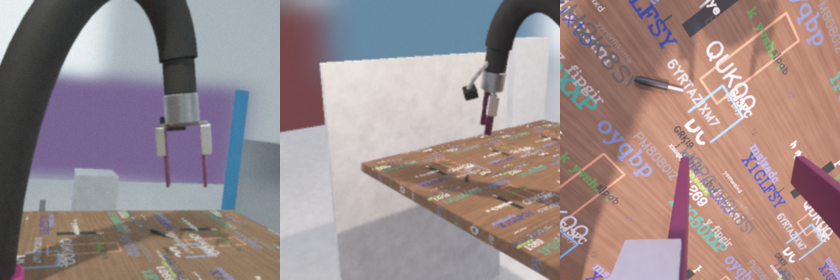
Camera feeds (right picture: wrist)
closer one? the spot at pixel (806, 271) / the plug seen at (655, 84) The plug seen at (655, 84) sits closer.
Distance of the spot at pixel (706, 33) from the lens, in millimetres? Roughly 203 mm from the viewpoint.
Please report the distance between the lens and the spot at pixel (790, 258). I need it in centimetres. 31.5 cm from the camera.
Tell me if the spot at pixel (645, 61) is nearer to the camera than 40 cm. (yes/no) Yes.
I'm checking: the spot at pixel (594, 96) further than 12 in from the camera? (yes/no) No.
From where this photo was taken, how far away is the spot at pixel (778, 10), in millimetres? The depth is 212 mm.
